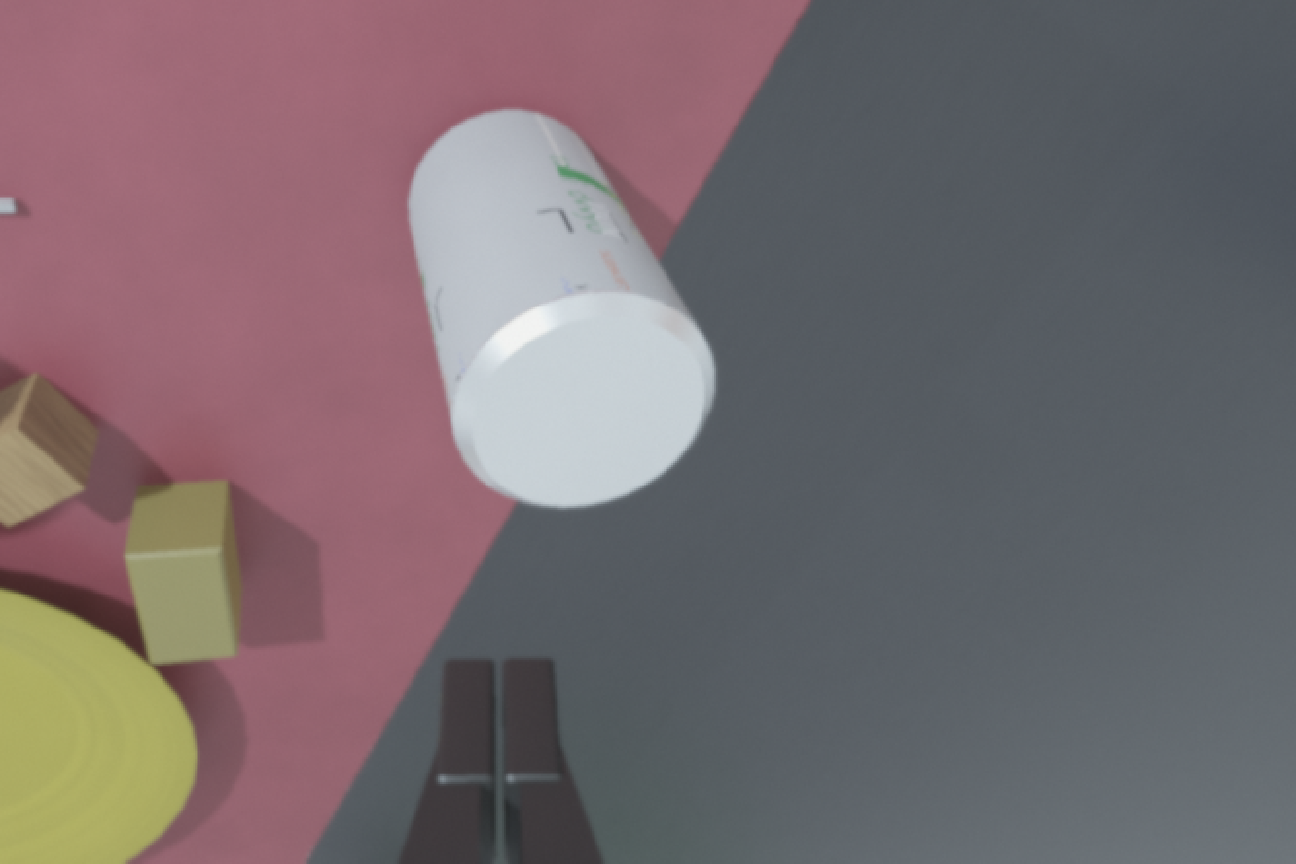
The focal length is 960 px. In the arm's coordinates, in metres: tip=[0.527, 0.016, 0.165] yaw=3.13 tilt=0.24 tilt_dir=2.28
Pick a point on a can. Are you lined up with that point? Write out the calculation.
Can: pixel (551, 316)
Where the gripper would land: (391, 158)
Error right in the picture ≈ 0.027 m
Error up in the picture ≈ 0.011 m, ignoring height (the point only appears below the landing spot because of the viewpoint)
Picture right, in the arm's axes = (cos(yaw), sin(yaw)) = (cos(3.13), sin(3.13)) = (-1.000, 0.012)
Picture up, in the arm's axes = (-sin(yaw), cos(yaw)) = (-0.012, -1.000)
Move = error right · picture right + error up · picture up = 0.027 · (-1.000, 0.012) + 0.011 · (-0.012, -1.000) = (-0.027, -0.011) m
Goal = tip + move = (0.527, 0.016) + (-0.027, -0.011) = (0.500, 0.005) m
Distance to move = √((-0.027)² + (-0.011)²) = 0.029 m
Lined up (within 0.02 m)? 0.029 ≥ 0.02, so no
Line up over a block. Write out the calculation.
Block: pixel (185, 571)
Where the gripper would land: (391, 158)
Error right in the picture ≈ -0.087 m
Error up in the picture ≈ -0.136 m
Picture right, in the arm's axes = (cos(yaw), sin(yaw)) = (cos(3.13), sin(3.13)) = (-1.000, 0.012)
Picture up, in the arm's axes = (-sin(yaw), cos(yaw)) = (-0.012, -1.000)
Move = error right · picture right + error up · picture up = -0.087 · (-1.000, 0.012) + (-0.136) · (-0.012, -1.000) = (0.089, 0.135) m
Goal = tip + move = (0.527, 0.016) + (0.089, 0.135) = (0.616, 0.151) m
Distance to move = √(0.089² + 0.135²) = 0.162 m
Lined up before moving (within 0.02 m)? 0.162 ≥ 0.02, so no
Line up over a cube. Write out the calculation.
Cube: pixel (20, 450)
Where the gripper would land: (391, 158)
Error right in the picture ≈ -0.129 m
Error up in the picture ≈ -0.080 m
Picture right, in the arm's axes = (cos(yaw), sin(yaw)) = (cos(3.13), sin(3.13)) = (-1.000, 0.012)
Picture up, in the arm's axes = (-sin(yaw), cos(yaw)) = (-0.012, -1.000)
Move = error right · picture right + error up · picture up = -0.129 · (-1.000, 0.012) + (-0.080) · (-0.012, -1.000) = (0.130, 0.078) m
Goal = tip + move = (0.527, 0.016) + (0.130, 0.078) = (0.657, 0.094) m
Distance to move = √(0.130² + 0.078²) = 0.152 m
Lined up before moving (within 0.02 m)? 0.152 ≥ 0.02, so no
